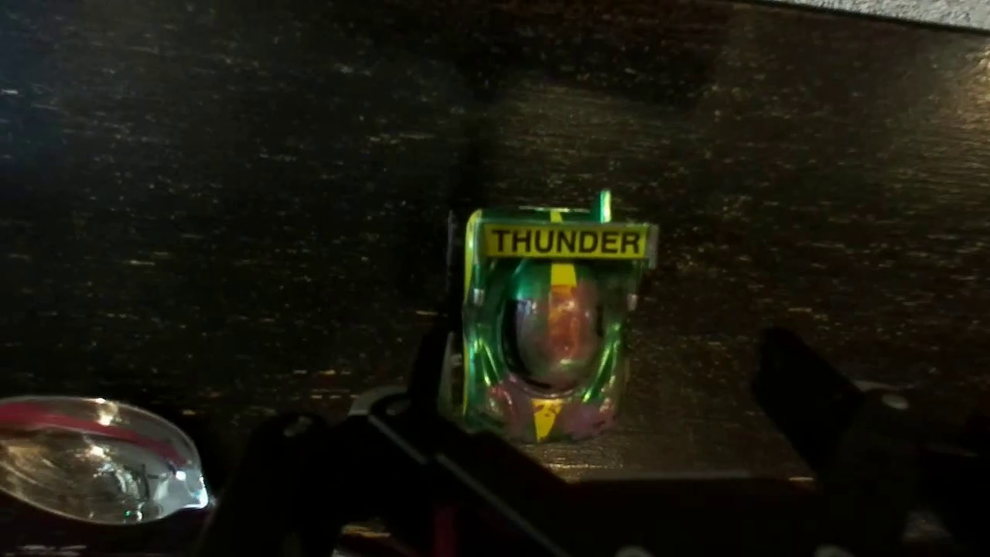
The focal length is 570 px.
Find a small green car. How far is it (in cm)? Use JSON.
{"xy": [558, 261], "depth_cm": 16.6}
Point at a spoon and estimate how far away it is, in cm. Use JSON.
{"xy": [101, 465], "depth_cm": 18.1}
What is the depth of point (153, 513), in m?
0.19
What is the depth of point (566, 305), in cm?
16.5
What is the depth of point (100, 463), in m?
0.18
